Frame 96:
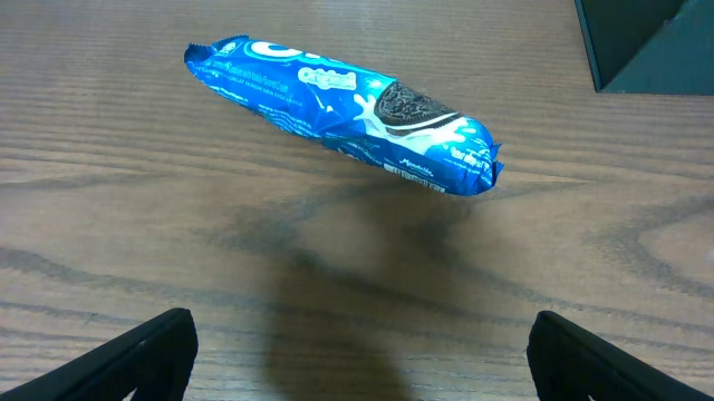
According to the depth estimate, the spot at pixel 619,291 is 192 millimetres from the camera.
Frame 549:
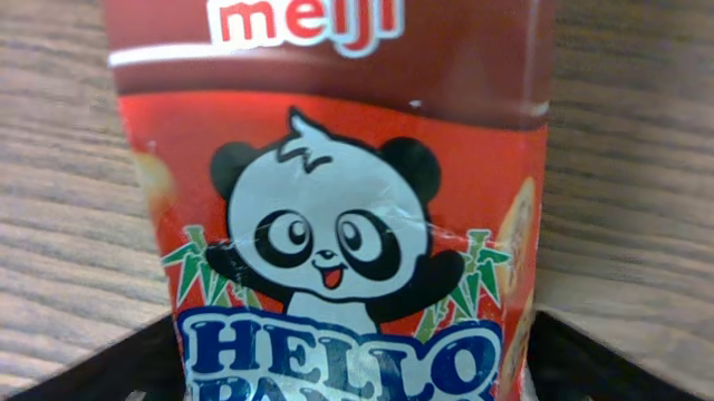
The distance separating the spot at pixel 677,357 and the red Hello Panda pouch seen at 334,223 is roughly 115 millimetres.
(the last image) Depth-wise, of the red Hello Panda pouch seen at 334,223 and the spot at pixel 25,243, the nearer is the red Hello Panda pouch seen at 334,223.
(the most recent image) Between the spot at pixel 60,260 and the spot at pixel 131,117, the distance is 88 millimetres.
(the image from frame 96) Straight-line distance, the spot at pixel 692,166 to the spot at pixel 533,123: 96 millimetres.
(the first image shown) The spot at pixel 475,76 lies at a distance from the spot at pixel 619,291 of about 155 millimetres.
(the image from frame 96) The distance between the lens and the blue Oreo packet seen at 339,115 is 194 millimetres.
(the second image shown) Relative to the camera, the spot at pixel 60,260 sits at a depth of 109 millimetres.
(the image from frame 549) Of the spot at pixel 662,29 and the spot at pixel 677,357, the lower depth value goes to the spot at pixel 662,29.
